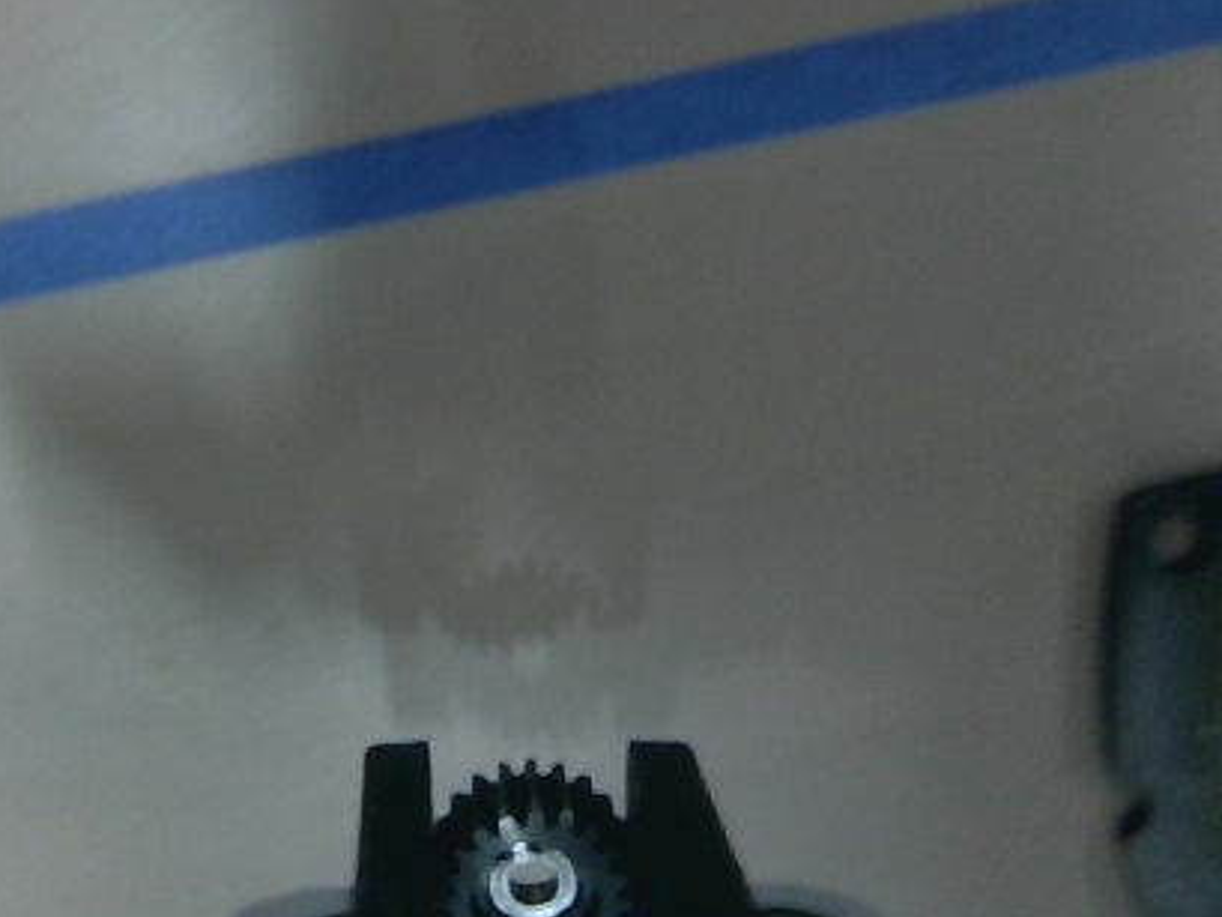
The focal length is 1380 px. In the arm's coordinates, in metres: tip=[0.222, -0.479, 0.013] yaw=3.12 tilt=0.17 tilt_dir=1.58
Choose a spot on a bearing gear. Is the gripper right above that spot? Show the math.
Bearing gear: at (533, 888)
Spot straight below the gripper: (527, 829)
Offset right in the picture ≈ -0.001 m
Offset up in the picture ≈ 0.000 m
Picture right, in the arm's axes = (cos(yaw), sin(yaw)) = (cos(3.12), sin(3.12)) = (-1.000, 0.022)
Picture up, in the arm's axes = (-sin(yaw), cos(yaw)) = (-0.022, -1.000)
Move = offset right * picture right + offset up * picture up = -0.001 * (-1.000, 0.022) + 0.000 * (-0.022, -1.000) = (0.001, 0.000) m
Target = tip + move = (0.222, -0.479) + (0.001, 0.000) = (0.223, -0.479) m
Distance to move = sqrt(0.001^2 + 0.000^2) = 0.001 m
Lined up (within 0.02 m)? 0.001 < 0.02, so yes
